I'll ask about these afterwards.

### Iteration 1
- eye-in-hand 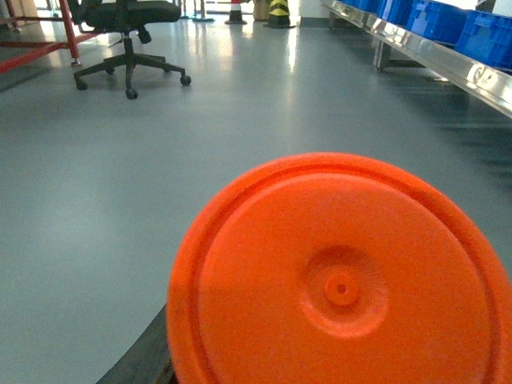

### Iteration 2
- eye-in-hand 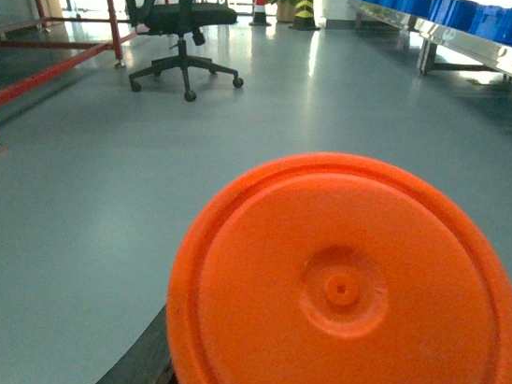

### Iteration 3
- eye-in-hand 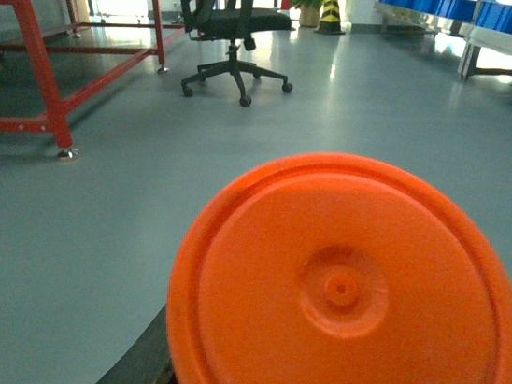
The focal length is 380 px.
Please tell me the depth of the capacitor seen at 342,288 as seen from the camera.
As far as I can tell, the capacitor seen at 342,288 is 6.5 centimeters from the camera.

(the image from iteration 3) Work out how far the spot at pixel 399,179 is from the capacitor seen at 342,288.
The direct distance between the spot at pixel 399,179 and the capacitor seen at 342,288 works out to 2.2 centimeters.

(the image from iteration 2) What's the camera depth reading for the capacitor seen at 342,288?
The distance from the camera to the capacitor seen at 342,288 is 6.6 centimeters.

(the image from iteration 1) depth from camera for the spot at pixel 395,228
The spot at pixel 395,228 appears at a camera distance of 6.4 centimeters.

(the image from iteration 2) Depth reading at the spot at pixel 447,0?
The camera sees the spot at pixel 447,0 at a depth of 207.7 centimeters.

